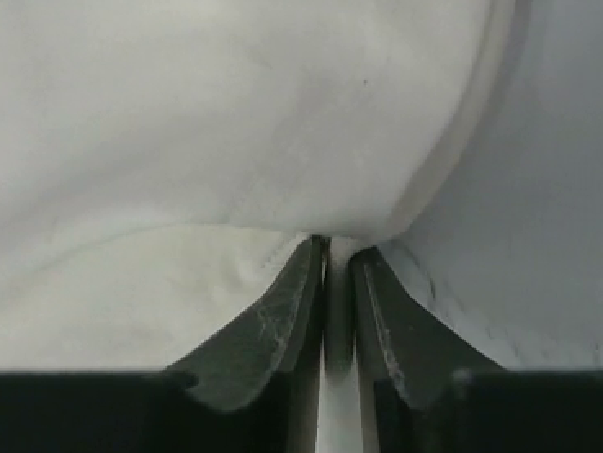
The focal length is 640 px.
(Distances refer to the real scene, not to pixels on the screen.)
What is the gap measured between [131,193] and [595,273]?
114 millimetres

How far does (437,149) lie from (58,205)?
108 millimetres

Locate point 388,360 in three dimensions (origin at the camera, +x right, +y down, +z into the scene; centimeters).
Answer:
(1.1, 1.7, 8.3)

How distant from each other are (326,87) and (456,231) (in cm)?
4.3

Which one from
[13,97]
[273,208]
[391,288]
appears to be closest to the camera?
[391,288]

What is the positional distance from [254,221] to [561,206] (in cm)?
7.1

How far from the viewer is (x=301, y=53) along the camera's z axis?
13.8 cm

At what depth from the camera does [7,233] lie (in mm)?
191

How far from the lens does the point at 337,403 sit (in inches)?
5.97

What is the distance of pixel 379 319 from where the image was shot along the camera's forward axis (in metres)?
0.098

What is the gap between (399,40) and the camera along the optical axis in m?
0.129

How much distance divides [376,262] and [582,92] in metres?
0.053

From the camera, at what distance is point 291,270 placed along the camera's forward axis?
0.409 ft

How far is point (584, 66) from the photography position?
120mm

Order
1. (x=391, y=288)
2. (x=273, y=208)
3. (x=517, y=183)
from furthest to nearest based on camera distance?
(x=273, y=208) → (x=517, y=183) → (x=391, y=288)

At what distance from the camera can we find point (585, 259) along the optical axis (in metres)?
0.131

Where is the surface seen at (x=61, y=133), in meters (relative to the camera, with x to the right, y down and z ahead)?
(-0.063, -0.025, 0.172)

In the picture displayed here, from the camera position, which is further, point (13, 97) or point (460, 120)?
point (13, 97)

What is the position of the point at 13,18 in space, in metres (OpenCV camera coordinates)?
(-0.076, -0.055, 0.170)

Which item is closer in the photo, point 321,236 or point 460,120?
point 460,120

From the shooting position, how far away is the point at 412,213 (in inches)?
5.55

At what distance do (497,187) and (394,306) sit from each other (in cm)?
4.5
